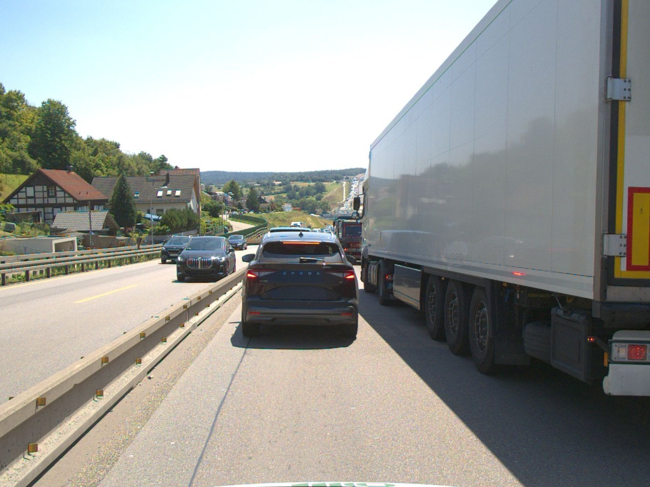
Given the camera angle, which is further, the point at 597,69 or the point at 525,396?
the point at 525,396

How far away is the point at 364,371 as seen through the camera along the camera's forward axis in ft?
25.3

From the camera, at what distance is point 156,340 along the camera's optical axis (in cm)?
804

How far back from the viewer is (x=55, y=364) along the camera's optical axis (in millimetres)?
8215

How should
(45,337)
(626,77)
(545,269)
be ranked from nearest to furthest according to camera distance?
(626,77) < (545,269) < (45,337)

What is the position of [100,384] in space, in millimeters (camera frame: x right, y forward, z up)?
(-1938, 5612, -1157)

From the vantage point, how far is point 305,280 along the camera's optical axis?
9343mm

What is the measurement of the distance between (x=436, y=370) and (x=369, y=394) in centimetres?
148

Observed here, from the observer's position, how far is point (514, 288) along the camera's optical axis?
683cm

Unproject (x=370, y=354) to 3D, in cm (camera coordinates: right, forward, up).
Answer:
(61, 892, -143)

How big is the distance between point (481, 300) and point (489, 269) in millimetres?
927

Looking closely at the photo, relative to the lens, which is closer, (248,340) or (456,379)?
(456,379)

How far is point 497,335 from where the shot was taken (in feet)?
24.7

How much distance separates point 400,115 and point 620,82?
29.4 ft

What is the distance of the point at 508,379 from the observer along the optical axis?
7.12 meters

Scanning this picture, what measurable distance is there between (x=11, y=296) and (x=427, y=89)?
1294 centimetres

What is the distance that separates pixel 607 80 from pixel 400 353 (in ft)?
16.3

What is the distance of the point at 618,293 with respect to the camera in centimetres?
456

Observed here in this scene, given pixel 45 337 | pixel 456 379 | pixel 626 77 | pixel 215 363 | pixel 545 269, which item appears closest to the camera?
pixel 626 77

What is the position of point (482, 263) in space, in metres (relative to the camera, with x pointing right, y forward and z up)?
(1.82, 7.65, -0.22)

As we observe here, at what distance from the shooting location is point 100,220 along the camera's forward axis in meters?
78.8

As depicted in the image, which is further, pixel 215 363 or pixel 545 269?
pixel 215 363

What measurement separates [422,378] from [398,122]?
725 centimetres
